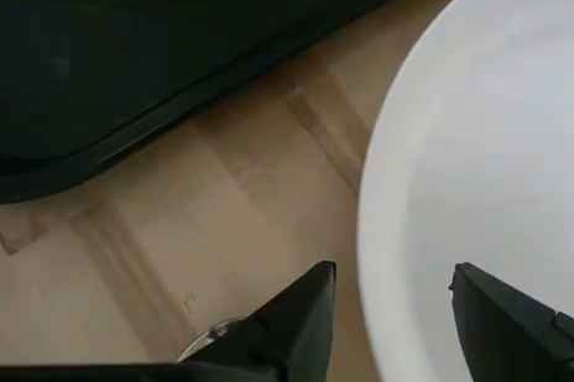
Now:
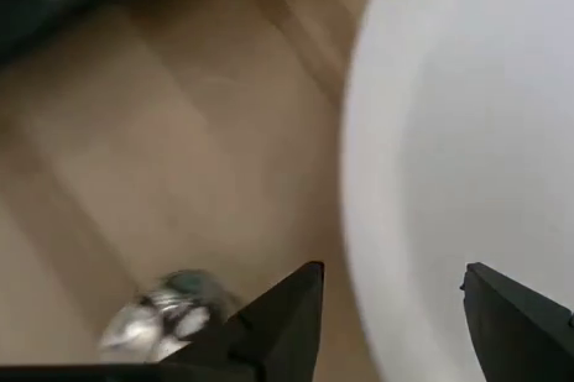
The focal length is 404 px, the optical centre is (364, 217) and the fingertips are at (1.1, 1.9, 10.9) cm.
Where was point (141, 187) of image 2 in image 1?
[199, 250]
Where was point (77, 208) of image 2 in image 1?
[148, 267]
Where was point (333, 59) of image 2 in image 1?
[350, 155]
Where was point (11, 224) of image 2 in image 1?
[97, 280]
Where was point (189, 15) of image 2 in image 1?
[241, 123]
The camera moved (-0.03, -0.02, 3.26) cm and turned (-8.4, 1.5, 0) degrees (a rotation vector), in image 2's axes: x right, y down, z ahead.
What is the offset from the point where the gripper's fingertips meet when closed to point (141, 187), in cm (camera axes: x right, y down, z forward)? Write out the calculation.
Same point in image 1: (199, 250)
Lens distortion: small
With the camera's turn undone = (199, 250) rotated by (8.4, -1.5, 0) degrees = (187, 191)
Shift in x = 187 - 141 = 46 px
Pixels from centre = 187 - 364 = -177 px
Depth = (focal length * move right - pixels from centre * move ahead) / shift = (404 * (-0.03) - (-177) * 3.26) / 46 = (-12.12 - (-577.02)) / 46 = 564.9 / 46 = 12.3 cm
Right of the camera = (x - centre x) * depth / focal length = (141 - 364) * 12.3 / 404 = -6.8 cm
Down from the camera = (y - centre y) * depth / focal length = (187 - 217) * 12.3 / 404 = -0.9 cm
Offset = (right, down, depth) - fingertips = (-6.8, -0.9, 12.3) - (1.1, 1.9, 10.9) = (-7.9, -2.8, 1.4) cm
Between the fingers? no
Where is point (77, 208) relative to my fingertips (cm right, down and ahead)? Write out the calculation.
Same point in image 1: (148, 267)
Lens distortion: small
With the camera's turn undone = (148, 267) rotated by (8.4, -1.5, 0) degrees = (136, 208)
Shift in x = 136 - 77 = 59 px
Pixels from centre = 136 - 364 = -228 px
Depth = (focal length * move right - pixels from centre * move ahead) / shift = (404 * (-0.03) - (-228) * 3.26) / 59 = (-12.12 - (-743.28)) / 59 = 731.16 / 59 = 12.4 cm
Right of the camera = (x - centre x) * depth / focal length = (77 - 364) * 12.4 / 404 = -8.8 cm
Down from the camera = (y - centre y) * depth / focal length = (208 - 217) * 12.4 / 404 = -0.3 cm
Offset = (right, down, depth) - fingertips = (-8.8, -0.3, 12.4) - (1.1, 1.9, 10.9) = (-9.9, -2.2, 1.5) cm
Between the fingers? no
